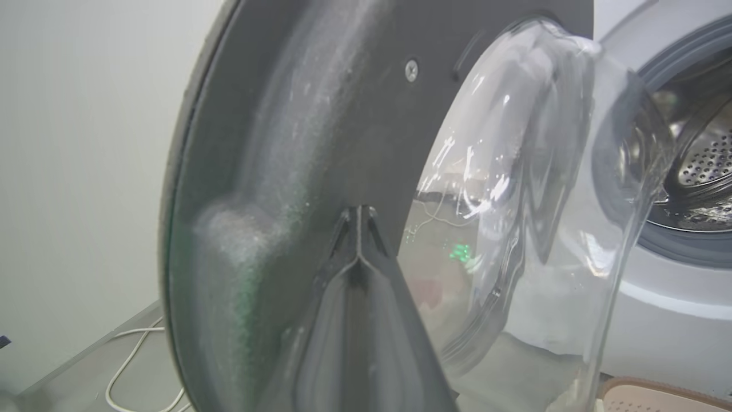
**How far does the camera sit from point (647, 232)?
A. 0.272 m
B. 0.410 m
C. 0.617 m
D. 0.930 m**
B. 0.410 m

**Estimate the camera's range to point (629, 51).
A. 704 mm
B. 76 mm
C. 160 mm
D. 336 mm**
D. 336 mm

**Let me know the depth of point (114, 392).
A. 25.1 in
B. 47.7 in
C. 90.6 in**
A. 25.1 in

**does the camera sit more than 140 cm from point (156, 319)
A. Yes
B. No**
B. No

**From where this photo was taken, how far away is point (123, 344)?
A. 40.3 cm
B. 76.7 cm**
B. 76.7 cm

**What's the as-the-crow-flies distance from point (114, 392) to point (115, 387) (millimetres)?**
14 mm.

